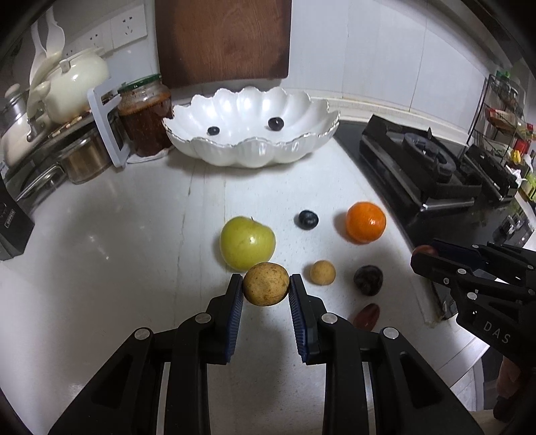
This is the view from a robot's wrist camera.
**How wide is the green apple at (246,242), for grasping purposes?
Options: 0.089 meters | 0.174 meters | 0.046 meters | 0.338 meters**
0.046 meters

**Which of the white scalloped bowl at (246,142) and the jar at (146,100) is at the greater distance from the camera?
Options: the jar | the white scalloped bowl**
the jar

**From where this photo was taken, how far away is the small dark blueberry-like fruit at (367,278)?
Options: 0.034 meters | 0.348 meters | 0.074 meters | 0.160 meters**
0.160 meters

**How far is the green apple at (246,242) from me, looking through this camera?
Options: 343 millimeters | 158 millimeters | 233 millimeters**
158 millimeters

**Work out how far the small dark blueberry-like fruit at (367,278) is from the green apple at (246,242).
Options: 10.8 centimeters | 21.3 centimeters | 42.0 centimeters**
10.8 centimeters

